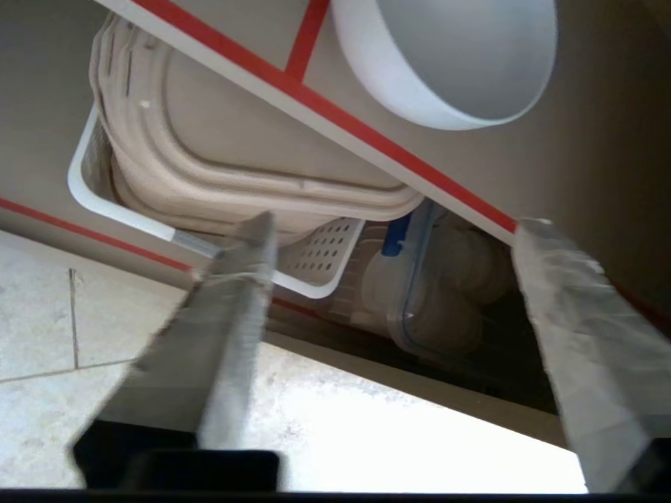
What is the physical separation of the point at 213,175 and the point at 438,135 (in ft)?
0.462

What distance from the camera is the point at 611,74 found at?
358 millimetres

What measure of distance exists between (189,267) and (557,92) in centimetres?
46.1

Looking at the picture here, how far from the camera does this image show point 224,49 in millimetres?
196

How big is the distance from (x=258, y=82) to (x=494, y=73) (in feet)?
0.371

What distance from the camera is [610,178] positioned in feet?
1.176

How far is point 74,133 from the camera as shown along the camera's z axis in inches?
20.69

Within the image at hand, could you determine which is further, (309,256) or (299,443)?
(299,443)

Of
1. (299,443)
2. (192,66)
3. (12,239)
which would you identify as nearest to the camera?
(192,66)

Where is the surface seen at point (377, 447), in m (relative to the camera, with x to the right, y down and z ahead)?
(0.078, 0.358, 0.814)

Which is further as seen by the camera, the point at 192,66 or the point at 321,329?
the point at 321,329

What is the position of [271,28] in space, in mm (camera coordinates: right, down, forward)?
(-28, -100, 206)

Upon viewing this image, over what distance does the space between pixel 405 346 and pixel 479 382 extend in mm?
138

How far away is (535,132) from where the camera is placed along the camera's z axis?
0.302m

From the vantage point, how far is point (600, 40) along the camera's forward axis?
349mm

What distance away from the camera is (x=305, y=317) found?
25.82 inches

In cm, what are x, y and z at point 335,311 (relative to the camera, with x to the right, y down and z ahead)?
(0.0, 8.4, 63.1)

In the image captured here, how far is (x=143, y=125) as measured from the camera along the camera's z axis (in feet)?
0.901

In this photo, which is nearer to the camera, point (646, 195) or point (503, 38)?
point (503, 38)

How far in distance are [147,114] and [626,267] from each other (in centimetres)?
38.7

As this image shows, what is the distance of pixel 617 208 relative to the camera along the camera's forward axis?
36.5 centimetres

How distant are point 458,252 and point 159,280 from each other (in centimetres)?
37.6

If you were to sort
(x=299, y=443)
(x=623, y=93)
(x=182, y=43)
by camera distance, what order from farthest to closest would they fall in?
(x=299, y=443), (x=623, y=93), (x=182, y=43)
